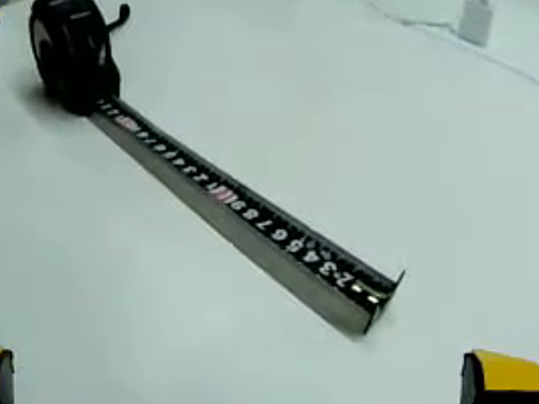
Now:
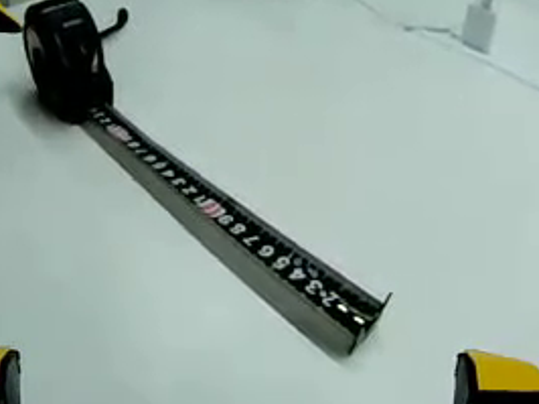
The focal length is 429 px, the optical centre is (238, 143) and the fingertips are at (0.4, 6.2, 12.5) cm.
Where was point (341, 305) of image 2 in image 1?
[356, 285]
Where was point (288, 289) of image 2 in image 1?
[303, 271]
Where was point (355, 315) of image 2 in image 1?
[369, 295]
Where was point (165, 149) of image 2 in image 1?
[173, 138]
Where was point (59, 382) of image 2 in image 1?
[58, 380]
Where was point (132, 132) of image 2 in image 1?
[141, 123]
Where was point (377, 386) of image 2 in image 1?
[386, 373]
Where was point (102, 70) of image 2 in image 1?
[109, 62]
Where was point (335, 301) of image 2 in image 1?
[349, 281]
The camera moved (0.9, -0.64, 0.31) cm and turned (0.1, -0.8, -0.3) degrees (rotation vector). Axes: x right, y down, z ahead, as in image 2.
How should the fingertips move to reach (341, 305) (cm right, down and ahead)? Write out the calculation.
Match in image 1: (356, 285)
Lens distortion: noticeable, but triangulation still works here
Corrected for the turn = (356, 285) rotated by (-0.1, 0.8, 0.3) degrees = (362, 287)
Disparity in x = 362 - 341 = 21 px
Pixels from centre = 362 - 238 = 124 px
Depth = (focal length · move right - pixels from centre · move ahead) / disparity = (429 · 0.9 - 124 · 0.31) / 21 = (386.1 - 38.44) / 21 = 347.66 / 21 = 16.6 cm
Right of the camera ≈ 4.3 cm
Down from the camera ≈ 6.7 cm
From the fingertips = (right, down, depth) - fingertips = (4.3, 6.7, 16.6) - (0.4, 6.2, 12.5) = (3.9, 0.5, 4.1) cm
Would closing now pinch that exact spot? no
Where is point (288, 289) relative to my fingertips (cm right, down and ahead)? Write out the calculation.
Match in image 1: (303, 271)
Lens distortion: small
Corrected for the turn = (303, 271) rotated by (-0.1, 0.8, 0.3) degrees = (309, 272)
Disparity in x = 309 - 288 = 21 px
Pixels from centre = 309 - 238 = 71 px
Depth = (focal length · move right - pixels from centre · move ahead) / disparity = (429 · 0.9 - 71 · 0.31) / 21 = (386.1 - 22.01) / 21 = 364.09 / 21 = 17.3 cm
Right of the camera ≈ 2.1 cm
Down from the camera ≈ 6.1 cm
From the fingertips = (right, down, depth) - fingertips = (2.1, 6.1, 17.3) - (0.4, 6.2, 12.5) = (1.7, -0.1, 4.8) cm
Would closing now pinch that exact spot? no
